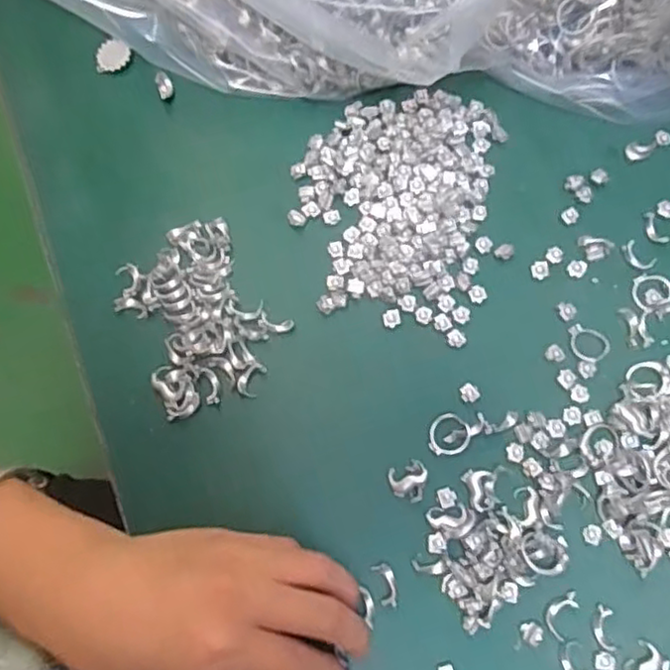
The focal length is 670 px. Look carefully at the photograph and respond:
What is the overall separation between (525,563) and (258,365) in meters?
0.165

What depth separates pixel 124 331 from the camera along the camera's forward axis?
359mm

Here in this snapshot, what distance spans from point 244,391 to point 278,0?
0.211 m

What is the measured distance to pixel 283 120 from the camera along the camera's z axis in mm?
395

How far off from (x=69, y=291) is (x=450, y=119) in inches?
9.29

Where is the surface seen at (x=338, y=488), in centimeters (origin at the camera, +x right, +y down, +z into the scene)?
(0.2, 7.7, 33.8)

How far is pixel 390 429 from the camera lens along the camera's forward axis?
34.6 centimetres

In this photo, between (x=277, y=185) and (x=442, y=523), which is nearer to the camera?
(x=442, y=523)

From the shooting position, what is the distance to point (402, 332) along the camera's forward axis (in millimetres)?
360

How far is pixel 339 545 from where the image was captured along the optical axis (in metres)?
0.328

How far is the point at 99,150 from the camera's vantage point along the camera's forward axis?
1.284 ft

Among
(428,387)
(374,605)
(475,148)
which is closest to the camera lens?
(374,605)

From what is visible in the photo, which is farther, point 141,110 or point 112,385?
point 141,110

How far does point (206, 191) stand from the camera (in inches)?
15.17

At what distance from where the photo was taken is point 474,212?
0.376 meters

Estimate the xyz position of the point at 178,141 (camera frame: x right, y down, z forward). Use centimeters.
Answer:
(-9.2, -11.4, 39.6)

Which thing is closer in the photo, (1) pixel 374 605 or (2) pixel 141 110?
(1) pixel 374 605

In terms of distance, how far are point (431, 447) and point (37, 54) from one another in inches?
12.81

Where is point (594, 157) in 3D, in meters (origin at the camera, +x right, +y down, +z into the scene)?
(0.150, -0.103, 0.388)

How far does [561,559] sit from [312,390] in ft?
0.482

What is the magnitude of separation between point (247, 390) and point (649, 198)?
0.249 metres

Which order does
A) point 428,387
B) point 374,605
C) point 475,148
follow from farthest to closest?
point 475,148 → point 428,387 → point 374,605

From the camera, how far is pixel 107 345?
0.357 meters
